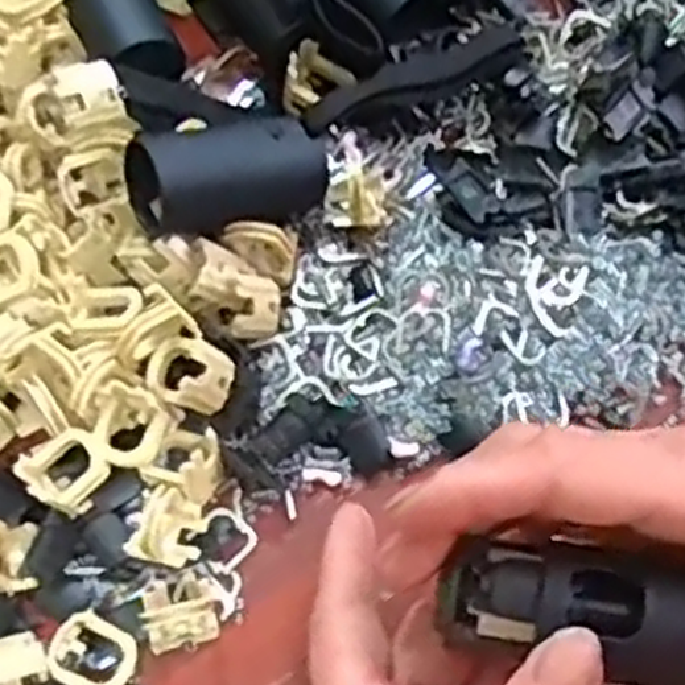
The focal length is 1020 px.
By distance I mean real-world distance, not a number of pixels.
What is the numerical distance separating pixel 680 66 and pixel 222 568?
0.773 ft

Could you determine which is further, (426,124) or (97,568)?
(426,124)

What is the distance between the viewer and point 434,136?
37.9 cm

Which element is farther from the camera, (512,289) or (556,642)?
(512,289)

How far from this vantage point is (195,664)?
12.41 inches

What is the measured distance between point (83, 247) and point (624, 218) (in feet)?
0.611

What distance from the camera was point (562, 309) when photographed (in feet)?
1.128

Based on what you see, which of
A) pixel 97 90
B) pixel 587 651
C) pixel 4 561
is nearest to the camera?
pixel 587 651

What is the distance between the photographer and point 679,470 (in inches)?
8.27

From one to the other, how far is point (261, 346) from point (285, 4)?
0.118 meters

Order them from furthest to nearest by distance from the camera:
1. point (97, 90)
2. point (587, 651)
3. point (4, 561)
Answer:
point (97, 90) → point (4, 561) → point (587, 651)

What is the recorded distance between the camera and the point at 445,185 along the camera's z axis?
0.367 m

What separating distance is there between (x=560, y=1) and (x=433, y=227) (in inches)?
4.58

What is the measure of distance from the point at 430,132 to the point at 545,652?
218mm

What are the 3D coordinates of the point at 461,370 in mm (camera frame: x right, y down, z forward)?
(40, 9, 339)

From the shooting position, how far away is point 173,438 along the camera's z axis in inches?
13.17

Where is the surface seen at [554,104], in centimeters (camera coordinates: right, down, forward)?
(7.8, -8.6, 37.7)

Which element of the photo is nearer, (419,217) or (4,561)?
(4,561)

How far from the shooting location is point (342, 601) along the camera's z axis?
25.2 cm

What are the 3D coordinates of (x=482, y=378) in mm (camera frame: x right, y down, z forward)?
(46, 12, 336)

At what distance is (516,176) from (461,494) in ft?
0.595

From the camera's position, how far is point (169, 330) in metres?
0.344

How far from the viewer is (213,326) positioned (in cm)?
35.4
